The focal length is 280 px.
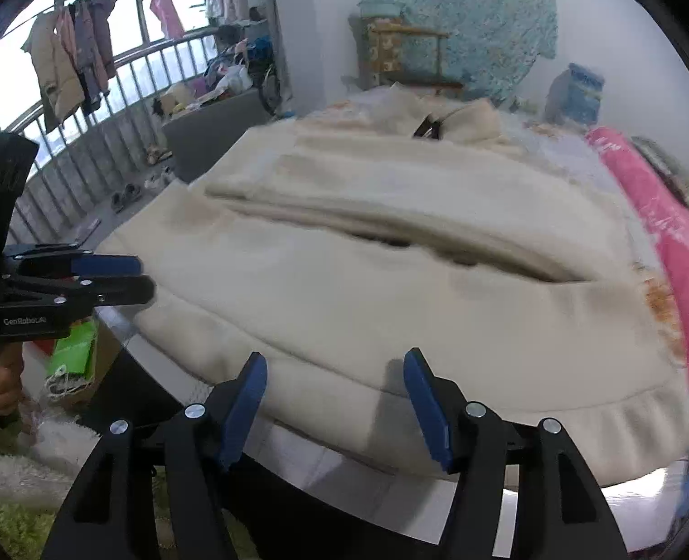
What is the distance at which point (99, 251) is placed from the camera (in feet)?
0.636

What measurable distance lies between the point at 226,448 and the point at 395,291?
114 mm

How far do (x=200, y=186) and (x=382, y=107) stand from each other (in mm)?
253

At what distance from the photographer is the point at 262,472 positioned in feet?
0.357

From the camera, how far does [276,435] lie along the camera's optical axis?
0.120 m

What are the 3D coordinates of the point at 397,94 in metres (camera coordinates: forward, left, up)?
(0.312, -0.073, 0.251)

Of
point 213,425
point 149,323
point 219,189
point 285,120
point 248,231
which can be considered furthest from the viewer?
point 285,120

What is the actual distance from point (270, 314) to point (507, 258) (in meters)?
0.149

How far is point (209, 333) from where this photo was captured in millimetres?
139

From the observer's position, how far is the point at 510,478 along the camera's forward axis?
0.261 feet

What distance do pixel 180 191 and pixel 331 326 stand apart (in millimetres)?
225

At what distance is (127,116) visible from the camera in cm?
146.1

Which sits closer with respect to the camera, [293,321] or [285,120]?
[293,321]

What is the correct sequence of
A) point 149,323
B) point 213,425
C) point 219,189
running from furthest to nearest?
point 219,189 → point 149,323 → point 213,425

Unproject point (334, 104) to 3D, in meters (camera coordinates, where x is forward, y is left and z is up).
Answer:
(0.488, 0.018, 0.357)

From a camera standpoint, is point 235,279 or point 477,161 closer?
point 235,279

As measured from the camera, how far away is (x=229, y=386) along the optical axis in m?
0.083

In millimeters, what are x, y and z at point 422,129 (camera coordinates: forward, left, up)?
(320, -104, 200)

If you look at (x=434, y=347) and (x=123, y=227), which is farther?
(x=123, y=227)

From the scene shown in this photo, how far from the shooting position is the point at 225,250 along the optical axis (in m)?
0.191

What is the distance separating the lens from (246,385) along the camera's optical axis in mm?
86

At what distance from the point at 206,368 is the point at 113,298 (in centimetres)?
8.1

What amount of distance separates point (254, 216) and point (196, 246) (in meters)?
0.053
